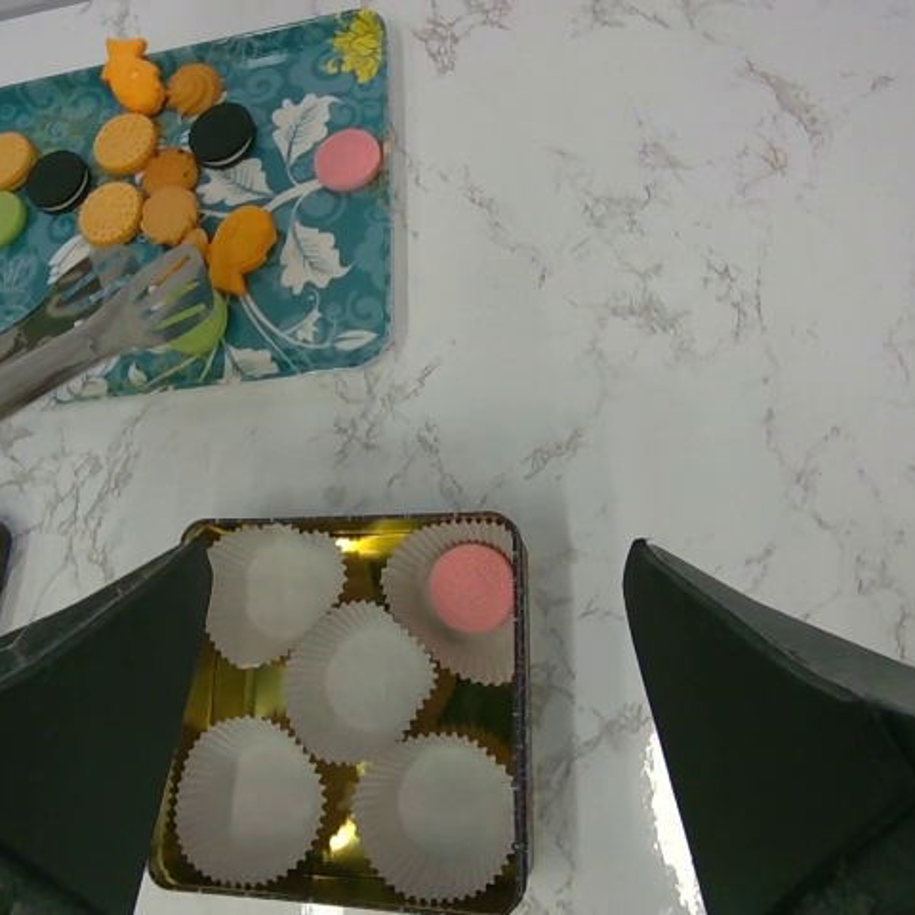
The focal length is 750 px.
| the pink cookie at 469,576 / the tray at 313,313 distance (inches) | 7.5 |
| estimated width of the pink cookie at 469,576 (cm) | 4.2 |
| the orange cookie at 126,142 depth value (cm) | 51.1 |
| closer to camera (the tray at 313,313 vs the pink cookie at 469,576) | pink cookie |
